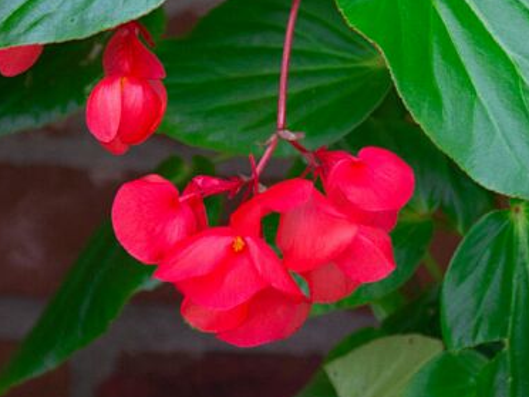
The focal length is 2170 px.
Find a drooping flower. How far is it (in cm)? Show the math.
Location: (127, 91)
Endpoints: (117, 154), (137, 23)
Size in the image = √((137 - 117)² + (154 - 23)²) = 133 px
Physical size ≈ 4.0 cm
Distance = focal length × physical size / size in the image = 2170 × 4.0 / 133 = 65.3 cm
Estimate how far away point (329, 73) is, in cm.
78.4
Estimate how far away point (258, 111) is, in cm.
77.3
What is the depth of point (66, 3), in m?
0.589
